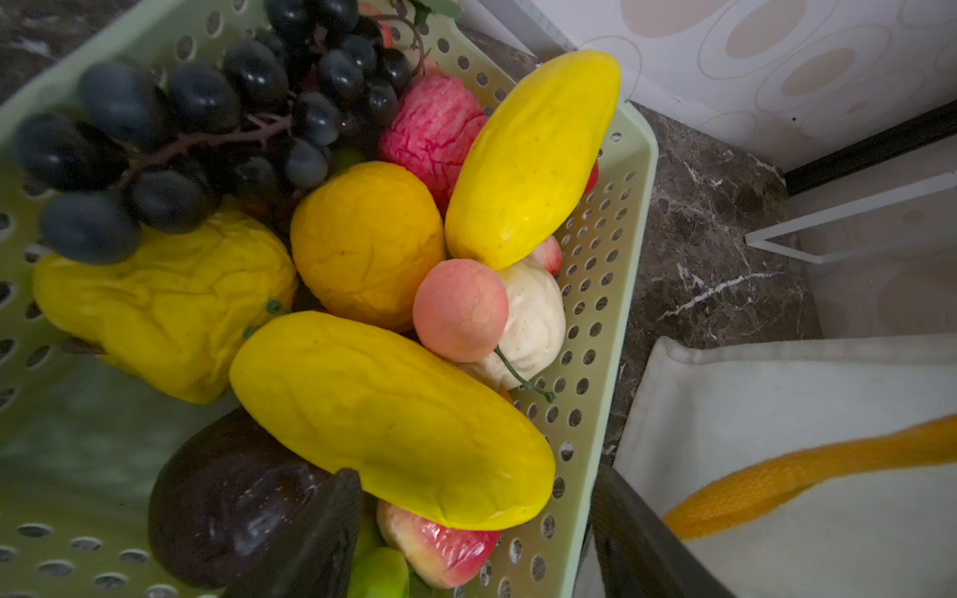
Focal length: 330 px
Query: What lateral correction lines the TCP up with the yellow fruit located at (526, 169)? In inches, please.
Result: right 0.9 in
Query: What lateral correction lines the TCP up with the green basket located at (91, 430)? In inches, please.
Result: left 5.9 in
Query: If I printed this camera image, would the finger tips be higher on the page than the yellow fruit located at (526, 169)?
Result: no
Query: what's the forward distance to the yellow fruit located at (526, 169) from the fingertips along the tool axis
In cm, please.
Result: 8.4 cm
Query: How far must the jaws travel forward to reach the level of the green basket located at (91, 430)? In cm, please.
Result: 3.6 cm
